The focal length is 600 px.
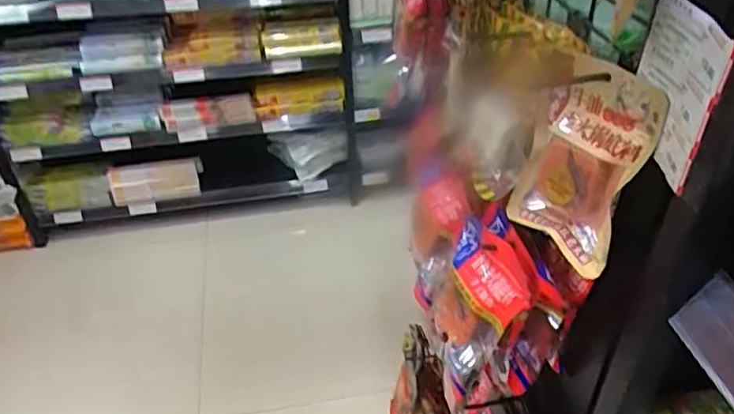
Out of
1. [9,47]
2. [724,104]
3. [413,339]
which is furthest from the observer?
[9,47]

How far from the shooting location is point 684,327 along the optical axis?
17.92 inches

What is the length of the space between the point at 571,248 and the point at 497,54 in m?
0.197

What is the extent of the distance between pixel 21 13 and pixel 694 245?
160.3cm

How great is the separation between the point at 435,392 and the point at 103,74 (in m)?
1.246

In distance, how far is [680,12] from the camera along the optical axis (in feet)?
1.289

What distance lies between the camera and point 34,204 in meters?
1.887

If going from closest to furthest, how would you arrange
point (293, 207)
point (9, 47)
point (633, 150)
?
point (633, 150), point (9, 47), point (293, 207)

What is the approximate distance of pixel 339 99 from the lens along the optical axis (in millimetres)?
1989

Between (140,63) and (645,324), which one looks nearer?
(645,324)

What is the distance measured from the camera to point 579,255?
524 mm

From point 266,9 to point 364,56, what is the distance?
1.189 feet

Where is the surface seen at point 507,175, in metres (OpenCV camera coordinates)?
(0.134, -0.030, 0.571)

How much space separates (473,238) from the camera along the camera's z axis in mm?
602

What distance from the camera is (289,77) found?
1784mm

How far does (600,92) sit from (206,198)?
1.763 m

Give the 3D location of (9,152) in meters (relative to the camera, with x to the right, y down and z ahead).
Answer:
(-1.040, -0.160, 1.758)

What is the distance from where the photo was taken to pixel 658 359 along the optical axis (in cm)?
48.3

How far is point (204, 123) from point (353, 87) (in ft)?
1.594

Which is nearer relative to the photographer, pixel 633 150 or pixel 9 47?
pixel 633 150

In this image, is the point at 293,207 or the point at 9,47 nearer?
the point at 9,47

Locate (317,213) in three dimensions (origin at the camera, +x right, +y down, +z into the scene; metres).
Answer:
(-0.179, 0.024, 2.184)

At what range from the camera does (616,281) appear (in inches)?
20.42
